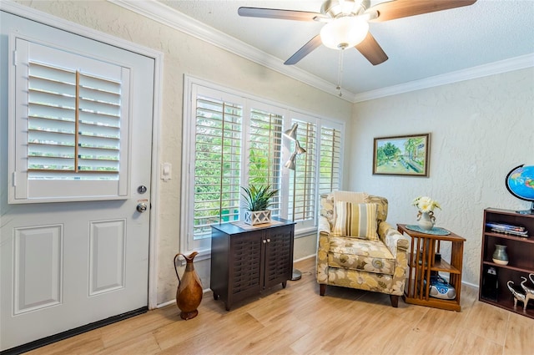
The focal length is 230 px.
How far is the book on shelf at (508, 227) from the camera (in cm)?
223.6
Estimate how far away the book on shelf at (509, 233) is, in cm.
217.3
